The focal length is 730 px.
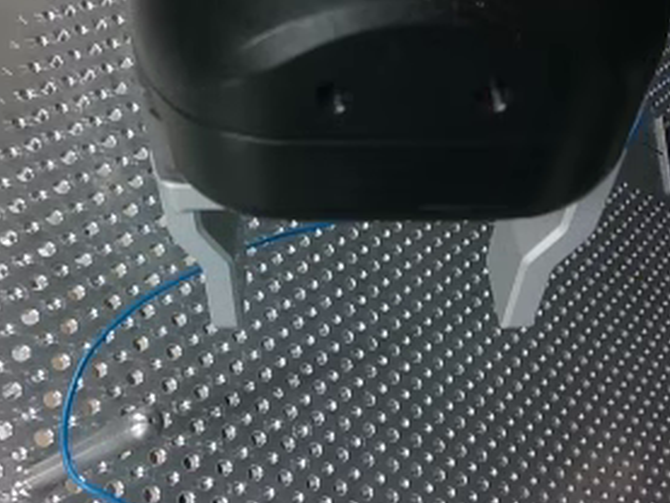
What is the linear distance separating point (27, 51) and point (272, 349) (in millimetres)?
229

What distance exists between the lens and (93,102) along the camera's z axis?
44.6cm

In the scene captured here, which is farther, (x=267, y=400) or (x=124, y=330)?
(x=267, y=400)

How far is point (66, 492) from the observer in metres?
0.360

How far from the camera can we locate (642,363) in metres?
0.674

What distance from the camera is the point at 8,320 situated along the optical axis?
1.225ft

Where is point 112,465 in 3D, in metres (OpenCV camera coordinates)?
(-0.116, 0.112, 0.376)

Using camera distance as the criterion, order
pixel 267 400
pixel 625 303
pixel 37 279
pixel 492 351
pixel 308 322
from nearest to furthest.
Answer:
pixel 37 279 → pixel 267 400 → pixel 308 322 → pixel 492 351 → pixel 625 303

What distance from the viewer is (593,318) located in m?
0.656

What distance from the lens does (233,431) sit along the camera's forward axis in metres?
0.424

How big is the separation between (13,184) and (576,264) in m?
0.479

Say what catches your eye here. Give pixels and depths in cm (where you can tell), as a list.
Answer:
- cable (95, 347)
- post (110, 438)
- table (468, 453): 51.8 cm

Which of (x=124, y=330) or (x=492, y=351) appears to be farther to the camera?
(x=492, y=351)

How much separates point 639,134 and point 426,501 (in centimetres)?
52.1

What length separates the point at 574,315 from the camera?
2.109ft

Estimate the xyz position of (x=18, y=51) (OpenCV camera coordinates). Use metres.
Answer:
(-0.185, -0.116, 0.430)

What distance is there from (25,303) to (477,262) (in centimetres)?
35.0

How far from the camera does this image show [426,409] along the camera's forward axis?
1.676 feet
